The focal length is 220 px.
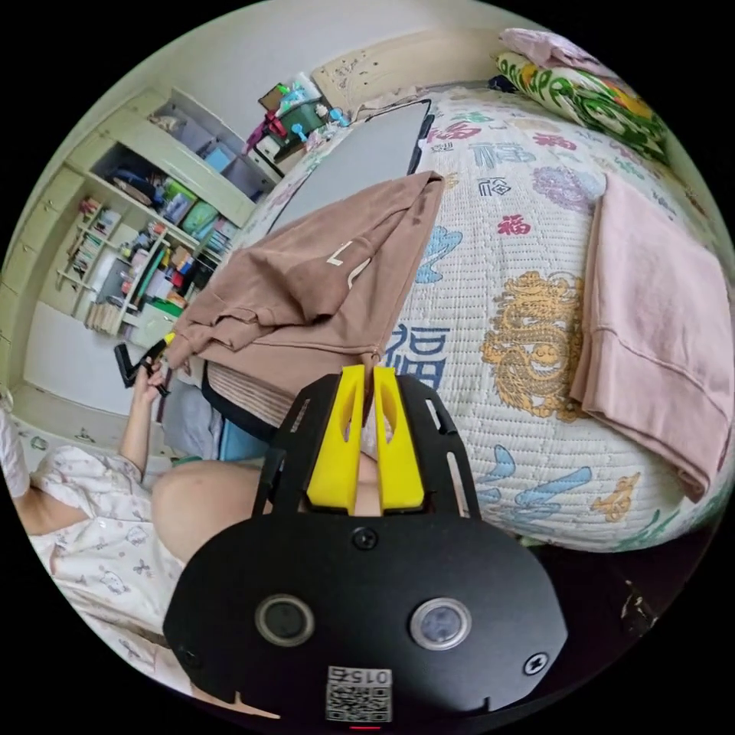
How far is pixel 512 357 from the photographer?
0.795 feet

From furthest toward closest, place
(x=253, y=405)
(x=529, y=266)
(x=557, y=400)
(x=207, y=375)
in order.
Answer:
(x=207, y=375) > (x=253, y=405) > (x=529, y=266) > (x=557, y=400)

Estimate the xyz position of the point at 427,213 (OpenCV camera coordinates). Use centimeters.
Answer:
(12.6, -31.2, 35.2)

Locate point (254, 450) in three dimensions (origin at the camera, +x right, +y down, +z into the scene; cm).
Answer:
(-63.2, 45.7, 110.5)

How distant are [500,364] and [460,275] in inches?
6.34

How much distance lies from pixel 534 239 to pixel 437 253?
7.04 inches

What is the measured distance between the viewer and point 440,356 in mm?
296

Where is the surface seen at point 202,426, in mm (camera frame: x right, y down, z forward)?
(-777, 267, 846)

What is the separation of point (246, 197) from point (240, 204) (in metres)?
0.16

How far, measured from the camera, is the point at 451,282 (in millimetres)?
316

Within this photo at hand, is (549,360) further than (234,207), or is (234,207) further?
(234,207)

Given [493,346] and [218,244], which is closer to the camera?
[493,346]

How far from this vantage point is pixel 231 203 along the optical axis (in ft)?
7.29

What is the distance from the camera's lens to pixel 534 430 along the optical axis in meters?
0.21

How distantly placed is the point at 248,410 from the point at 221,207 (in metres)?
3.42

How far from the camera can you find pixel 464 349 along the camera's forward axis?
0.927ft

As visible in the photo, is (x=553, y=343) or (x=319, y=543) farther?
(x=553, y=343)

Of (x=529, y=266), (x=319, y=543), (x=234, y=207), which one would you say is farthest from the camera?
(x=234, y=207)

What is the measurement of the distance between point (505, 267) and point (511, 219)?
128mm

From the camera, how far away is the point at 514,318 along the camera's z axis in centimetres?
25.3

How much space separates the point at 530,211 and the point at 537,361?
30.7 cm

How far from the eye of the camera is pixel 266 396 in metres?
0.42

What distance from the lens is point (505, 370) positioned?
0.799 ft
